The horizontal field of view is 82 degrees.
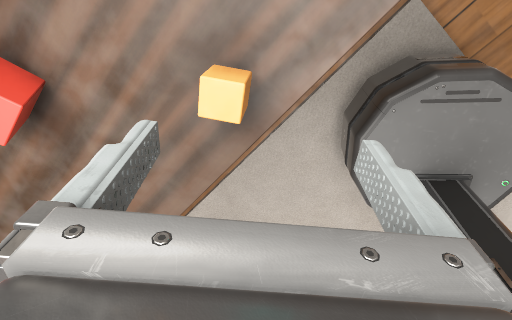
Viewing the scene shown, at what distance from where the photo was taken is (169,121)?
32.8 centimetres

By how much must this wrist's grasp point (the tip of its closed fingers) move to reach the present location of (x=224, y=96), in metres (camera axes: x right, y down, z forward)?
(-0.029, -0.047, 0.091)

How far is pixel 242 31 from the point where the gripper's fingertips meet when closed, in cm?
15.9

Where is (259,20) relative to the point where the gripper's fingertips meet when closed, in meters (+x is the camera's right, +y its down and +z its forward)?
(0.001, -0.120, 0.105)

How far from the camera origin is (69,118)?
0.340 m

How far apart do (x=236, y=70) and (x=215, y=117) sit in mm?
54

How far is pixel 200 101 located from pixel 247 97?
0.166ft

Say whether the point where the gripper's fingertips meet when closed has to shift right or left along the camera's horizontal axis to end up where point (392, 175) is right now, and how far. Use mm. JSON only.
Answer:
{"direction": "right", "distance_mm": 59}

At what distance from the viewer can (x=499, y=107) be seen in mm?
765

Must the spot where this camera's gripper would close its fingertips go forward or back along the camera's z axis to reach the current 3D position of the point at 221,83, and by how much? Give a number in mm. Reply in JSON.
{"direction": "forward", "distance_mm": 86}

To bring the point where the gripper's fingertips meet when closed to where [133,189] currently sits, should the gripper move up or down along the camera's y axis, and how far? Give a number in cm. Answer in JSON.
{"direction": "down", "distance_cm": 2.1}

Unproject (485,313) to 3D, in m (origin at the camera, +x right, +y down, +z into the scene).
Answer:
(0.047, 0.031, 0.060)

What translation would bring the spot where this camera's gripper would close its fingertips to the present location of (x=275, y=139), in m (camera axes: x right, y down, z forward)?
(0.075, -0.073, 0.986)

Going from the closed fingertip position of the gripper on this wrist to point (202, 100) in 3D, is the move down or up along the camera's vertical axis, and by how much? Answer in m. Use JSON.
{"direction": "up", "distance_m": 0.045}

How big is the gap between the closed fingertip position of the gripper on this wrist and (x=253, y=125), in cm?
15.8

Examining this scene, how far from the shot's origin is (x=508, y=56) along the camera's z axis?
0.936m

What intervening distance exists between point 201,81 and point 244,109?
0.050 m

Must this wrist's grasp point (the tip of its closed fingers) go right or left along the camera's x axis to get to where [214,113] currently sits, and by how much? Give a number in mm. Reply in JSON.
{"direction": "left", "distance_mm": 39}

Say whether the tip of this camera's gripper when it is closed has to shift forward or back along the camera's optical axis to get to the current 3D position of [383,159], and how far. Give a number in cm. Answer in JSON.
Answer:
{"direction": "back", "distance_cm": 2.2}

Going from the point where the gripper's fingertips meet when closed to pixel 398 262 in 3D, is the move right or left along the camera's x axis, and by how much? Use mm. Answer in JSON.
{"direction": "right", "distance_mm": 32}
